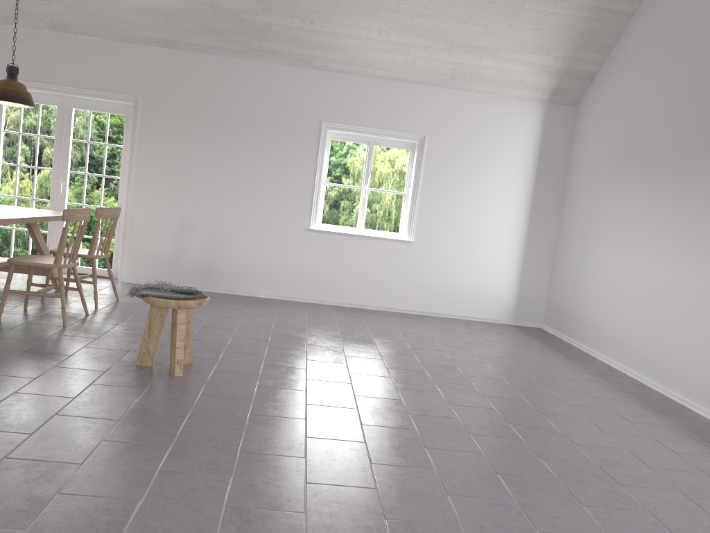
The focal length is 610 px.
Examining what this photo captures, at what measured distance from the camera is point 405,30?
20.9 ft

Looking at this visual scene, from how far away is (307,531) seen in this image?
7.23 ft

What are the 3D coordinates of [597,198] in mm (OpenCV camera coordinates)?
(2525, -704, 6406)

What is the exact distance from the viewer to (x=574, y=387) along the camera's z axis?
15.6 ft

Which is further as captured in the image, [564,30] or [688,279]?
[564,30]

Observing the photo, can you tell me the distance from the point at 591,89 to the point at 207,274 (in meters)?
4.79

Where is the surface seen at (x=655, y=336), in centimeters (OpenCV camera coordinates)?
(249, 58, 510)

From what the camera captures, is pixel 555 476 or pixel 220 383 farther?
pixel 220 383

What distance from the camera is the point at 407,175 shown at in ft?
24.0

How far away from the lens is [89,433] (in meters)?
2.81

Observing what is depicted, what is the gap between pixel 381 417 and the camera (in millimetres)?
3512

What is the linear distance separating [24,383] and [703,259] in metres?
4.64

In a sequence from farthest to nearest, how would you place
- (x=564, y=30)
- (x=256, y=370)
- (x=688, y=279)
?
(x=564, y=30), (x=688, y=279), (x=256, y=370)

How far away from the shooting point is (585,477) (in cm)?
301

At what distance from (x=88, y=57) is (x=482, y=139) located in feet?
14.7

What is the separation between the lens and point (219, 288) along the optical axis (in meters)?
7.09

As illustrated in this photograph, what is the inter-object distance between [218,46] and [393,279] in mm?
3250

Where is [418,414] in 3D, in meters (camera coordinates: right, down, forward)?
(0.38, 0.88, 3.65)

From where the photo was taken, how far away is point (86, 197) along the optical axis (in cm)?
708

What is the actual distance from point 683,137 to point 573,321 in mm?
2329

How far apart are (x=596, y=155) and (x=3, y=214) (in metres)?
5.71

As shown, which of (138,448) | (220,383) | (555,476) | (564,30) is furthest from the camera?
(564,30)

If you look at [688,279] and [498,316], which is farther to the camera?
[498,316]
